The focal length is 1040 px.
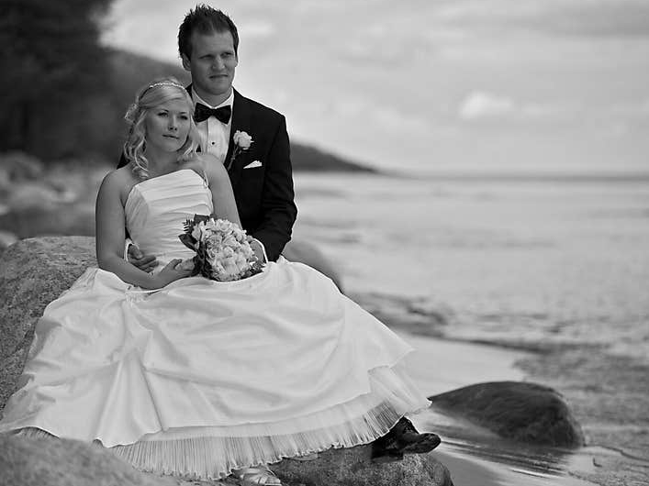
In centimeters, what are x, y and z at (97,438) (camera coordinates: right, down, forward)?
(-100, 86, 455)

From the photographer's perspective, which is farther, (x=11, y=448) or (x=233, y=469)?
(x=233, y=469)

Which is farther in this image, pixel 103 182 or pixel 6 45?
pixel 6 45

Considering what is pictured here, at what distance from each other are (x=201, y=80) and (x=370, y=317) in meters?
1.62

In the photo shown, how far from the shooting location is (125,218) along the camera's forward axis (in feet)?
18.1

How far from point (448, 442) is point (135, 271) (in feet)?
9.14

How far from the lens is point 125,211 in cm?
547

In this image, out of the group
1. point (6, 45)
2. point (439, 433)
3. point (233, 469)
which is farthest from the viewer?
point (6, 45)

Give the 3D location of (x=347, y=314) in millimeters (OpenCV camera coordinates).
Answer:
(112, 351, 5081)

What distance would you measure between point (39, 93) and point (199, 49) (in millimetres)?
35844

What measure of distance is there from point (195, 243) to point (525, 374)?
5.98 metres

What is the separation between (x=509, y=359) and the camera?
432 inches

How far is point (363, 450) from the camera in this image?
17.2 ft

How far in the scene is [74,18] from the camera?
1428 inches

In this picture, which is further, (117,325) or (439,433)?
(439,433)

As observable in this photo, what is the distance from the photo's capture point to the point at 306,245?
12.5 m

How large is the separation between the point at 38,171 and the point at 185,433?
37.1 metres

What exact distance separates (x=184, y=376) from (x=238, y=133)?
167 centimetres

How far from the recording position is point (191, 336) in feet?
15.7

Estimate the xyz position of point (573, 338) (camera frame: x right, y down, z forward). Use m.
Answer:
(2.95, 1.14, 12.47)

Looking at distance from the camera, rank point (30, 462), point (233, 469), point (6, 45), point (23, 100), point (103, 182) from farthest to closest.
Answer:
point (23, 100)
point (6, 45)
point (103, 182)
point (233, 469)
point (30, 462)

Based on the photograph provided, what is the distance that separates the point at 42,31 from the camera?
34178 millimetres

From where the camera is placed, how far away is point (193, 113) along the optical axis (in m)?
5.48
